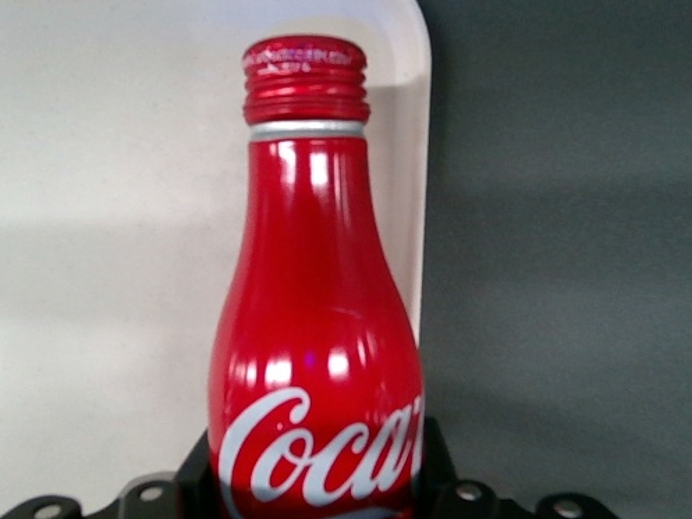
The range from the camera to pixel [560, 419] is 18 cm.
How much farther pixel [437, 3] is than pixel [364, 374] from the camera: 5 cm.
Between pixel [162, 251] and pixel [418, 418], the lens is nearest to pixel [418, 418].
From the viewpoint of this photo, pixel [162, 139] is 17 cm away.
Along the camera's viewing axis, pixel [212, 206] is 17 cm out.
